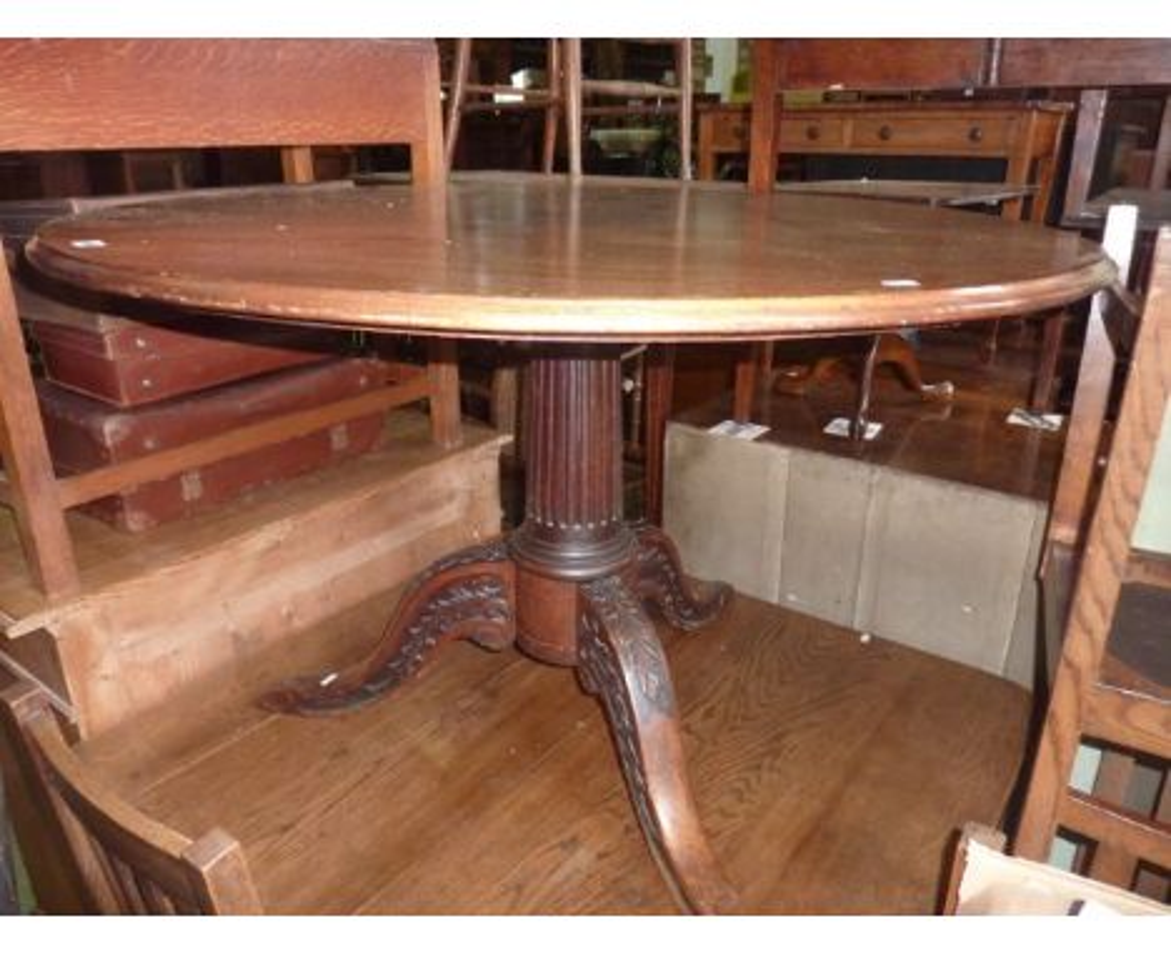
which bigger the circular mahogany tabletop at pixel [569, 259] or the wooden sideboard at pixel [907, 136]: circular mahogany tabletop
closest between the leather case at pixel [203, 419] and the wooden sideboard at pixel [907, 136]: leather case
